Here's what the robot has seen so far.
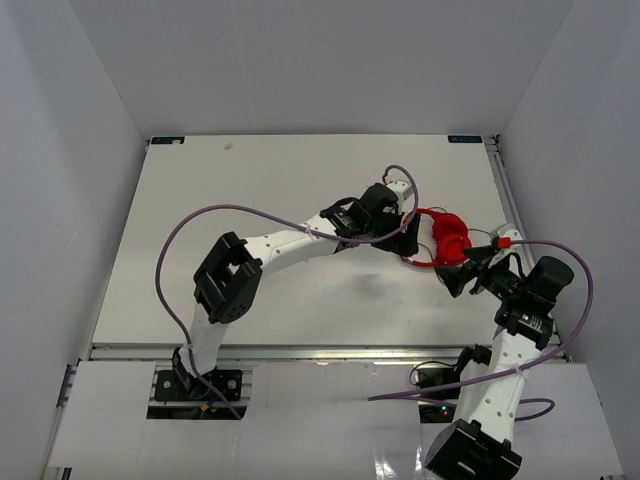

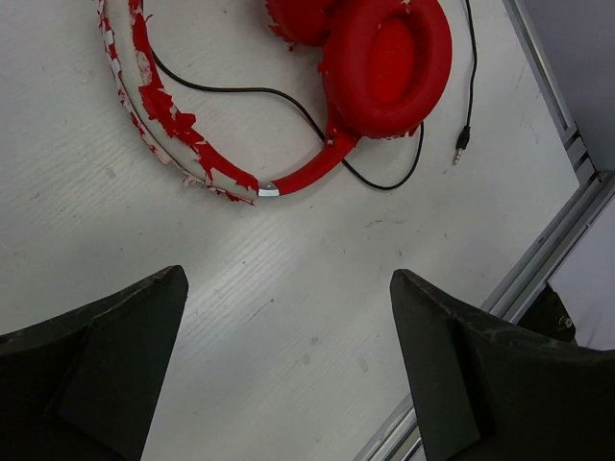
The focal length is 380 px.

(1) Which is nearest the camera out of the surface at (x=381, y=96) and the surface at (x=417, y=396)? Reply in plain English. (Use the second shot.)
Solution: I'd say the surface at (x=417, y=396).
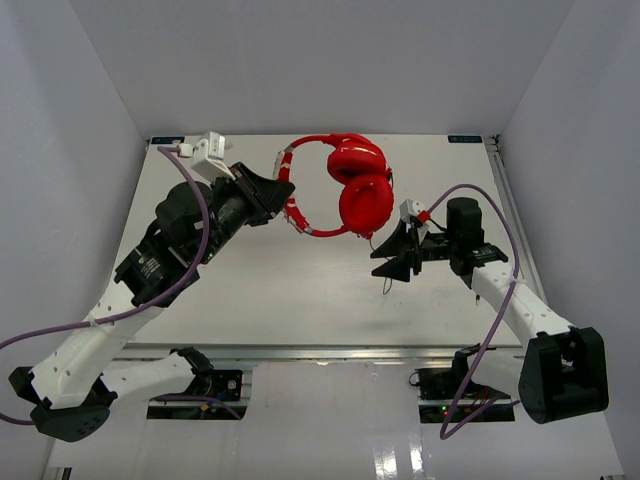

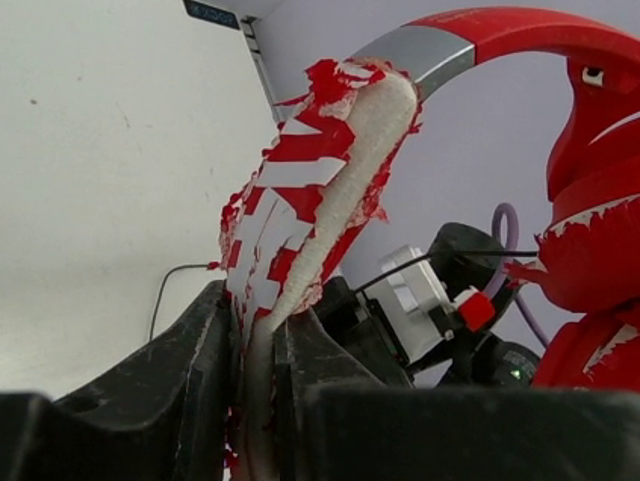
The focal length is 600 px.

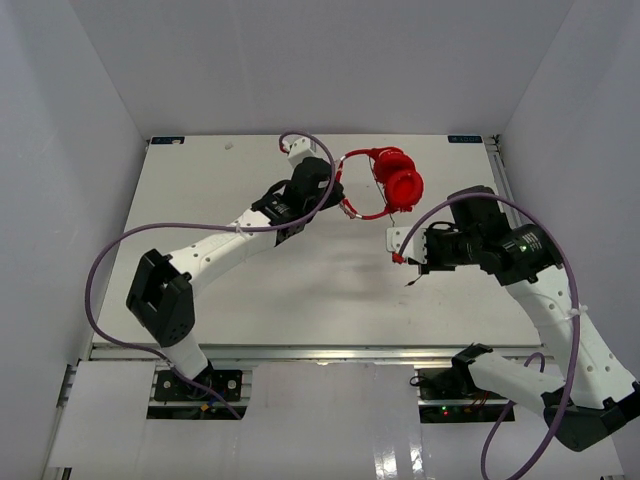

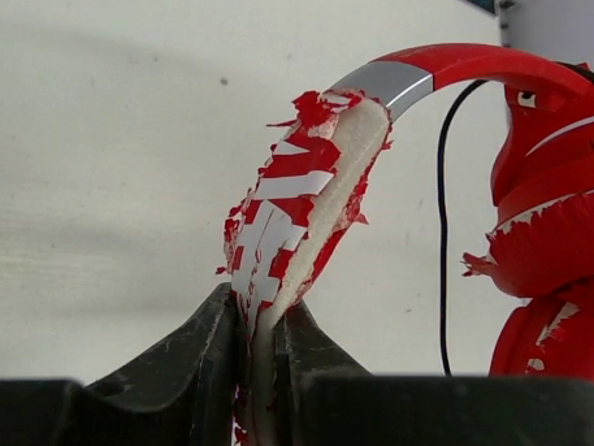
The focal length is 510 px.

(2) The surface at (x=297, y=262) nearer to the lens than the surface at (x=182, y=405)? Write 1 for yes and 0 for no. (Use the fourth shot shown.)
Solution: 0
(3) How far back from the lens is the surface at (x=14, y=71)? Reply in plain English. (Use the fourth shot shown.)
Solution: About 59.3 cm.
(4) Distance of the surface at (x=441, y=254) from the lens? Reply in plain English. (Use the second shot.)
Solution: About 33.0 cm.
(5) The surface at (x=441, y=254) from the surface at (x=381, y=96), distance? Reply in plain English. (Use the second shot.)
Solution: That's roughly 15.8 cm.
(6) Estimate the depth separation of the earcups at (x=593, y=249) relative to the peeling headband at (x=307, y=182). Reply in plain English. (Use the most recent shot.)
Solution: Roughly 4.8 cm farther from the camera.
